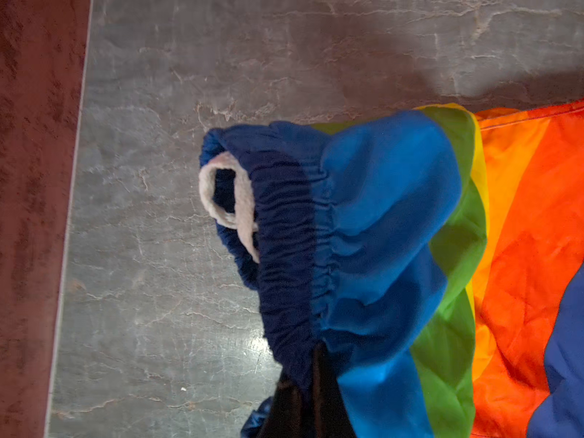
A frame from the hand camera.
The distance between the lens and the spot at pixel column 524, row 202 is 21 centimeters.
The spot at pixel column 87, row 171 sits 28 centimeters from the camera.
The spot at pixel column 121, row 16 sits 26 centimeters from the camera.
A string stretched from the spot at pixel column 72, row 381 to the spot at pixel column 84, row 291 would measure 10 centimeters.
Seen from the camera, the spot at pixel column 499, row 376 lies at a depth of 21 centimeters.
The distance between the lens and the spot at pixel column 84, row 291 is 29 centimeters.
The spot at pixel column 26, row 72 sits 27 centimeters from the camera.
